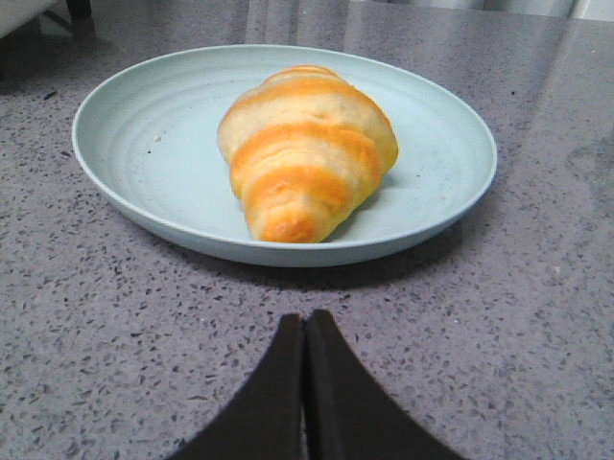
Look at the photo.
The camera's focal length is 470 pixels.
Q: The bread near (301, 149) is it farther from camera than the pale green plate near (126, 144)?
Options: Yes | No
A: No
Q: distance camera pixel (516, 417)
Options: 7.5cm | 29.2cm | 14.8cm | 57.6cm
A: 14.8cm
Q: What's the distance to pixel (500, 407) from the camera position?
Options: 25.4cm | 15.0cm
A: 15.0cm
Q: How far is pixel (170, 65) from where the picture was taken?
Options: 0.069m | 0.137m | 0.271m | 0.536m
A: 0.271m
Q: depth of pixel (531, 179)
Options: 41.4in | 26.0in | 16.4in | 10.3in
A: 10.3in
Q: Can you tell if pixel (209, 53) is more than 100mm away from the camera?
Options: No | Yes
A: Yes
